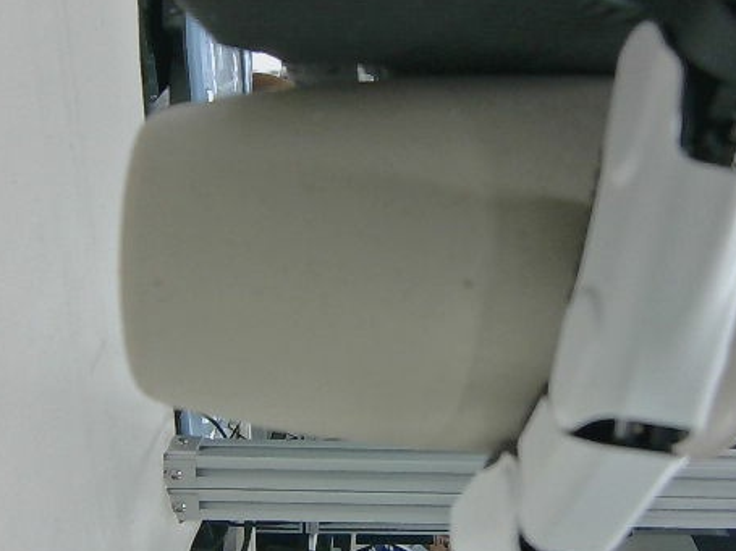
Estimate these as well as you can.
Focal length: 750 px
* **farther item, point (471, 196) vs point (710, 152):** point (471, 196)
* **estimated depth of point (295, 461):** 615 mm
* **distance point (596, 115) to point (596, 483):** 48 mm
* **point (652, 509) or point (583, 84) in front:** point (583, 84)
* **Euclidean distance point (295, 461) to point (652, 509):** 281 mm
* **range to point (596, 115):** 99 mm
